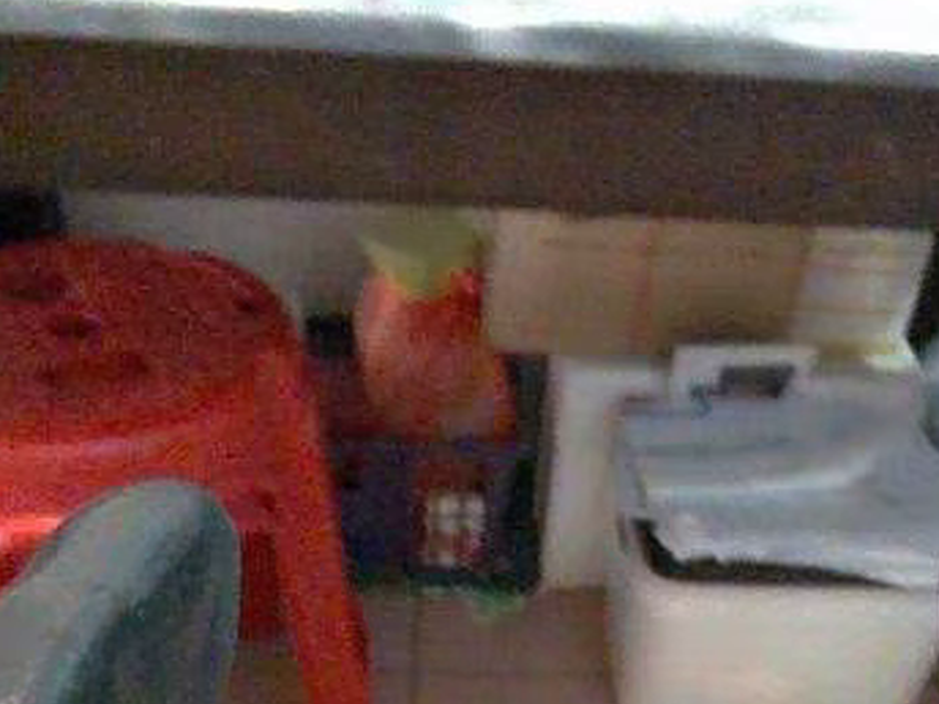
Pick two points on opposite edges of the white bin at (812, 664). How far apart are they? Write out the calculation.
True span: about 30.2 cm
Opposite edges: (611, 619), (922, 689)
Apparent span = sqrt((922 - 611)^2 + (689 - 619)^2) = 319 px
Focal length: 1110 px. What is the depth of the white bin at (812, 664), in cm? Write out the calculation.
Depth = focal length * true span / apparent span = 1110 * 30.2 / 319 = 105.1 cm
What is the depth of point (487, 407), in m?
1.16
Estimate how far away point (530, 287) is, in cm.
103.2
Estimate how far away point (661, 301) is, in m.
1.06
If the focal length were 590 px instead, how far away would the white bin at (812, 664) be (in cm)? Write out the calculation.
Depth = focal length * true span / apparent span = 590 * 30.2 / 319 = 55.9 cm
